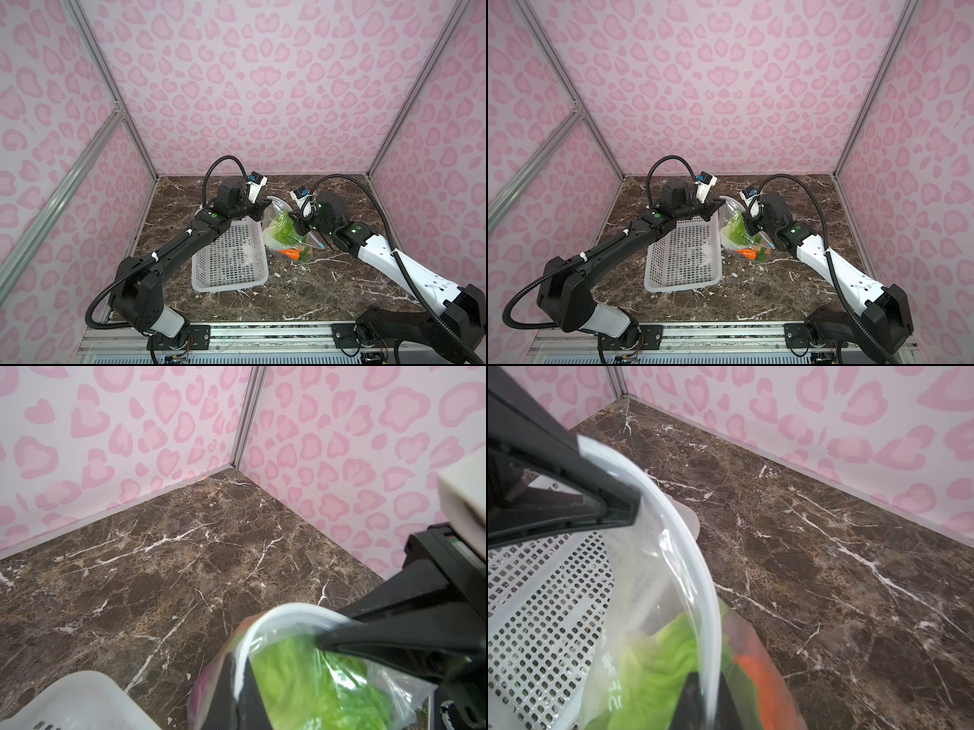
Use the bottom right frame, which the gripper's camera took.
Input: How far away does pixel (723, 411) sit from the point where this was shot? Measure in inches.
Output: About 21.8 in from the camera.
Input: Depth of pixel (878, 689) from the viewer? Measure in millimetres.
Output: Approximately 306 mm.
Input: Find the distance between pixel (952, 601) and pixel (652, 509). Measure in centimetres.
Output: About 45.3 cm.
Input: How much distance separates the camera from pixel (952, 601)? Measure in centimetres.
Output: 37.4 cm.
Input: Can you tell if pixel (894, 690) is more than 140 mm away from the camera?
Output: yes
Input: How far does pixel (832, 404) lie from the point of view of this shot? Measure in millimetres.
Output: 433 mm, roughly.
